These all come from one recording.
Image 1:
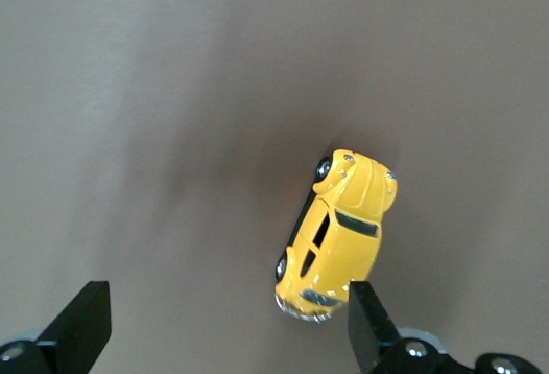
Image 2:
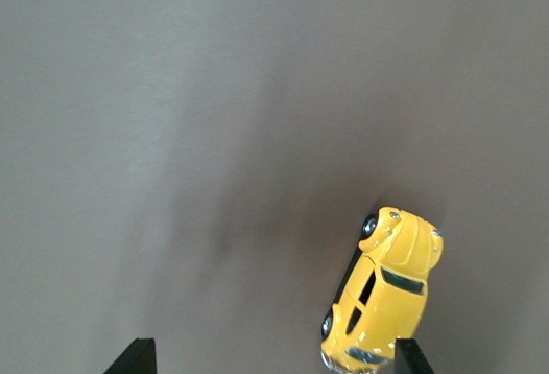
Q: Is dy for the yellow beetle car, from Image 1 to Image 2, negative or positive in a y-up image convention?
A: negative
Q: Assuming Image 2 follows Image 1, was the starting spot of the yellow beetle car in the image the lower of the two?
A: no
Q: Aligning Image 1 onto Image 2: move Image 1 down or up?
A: down
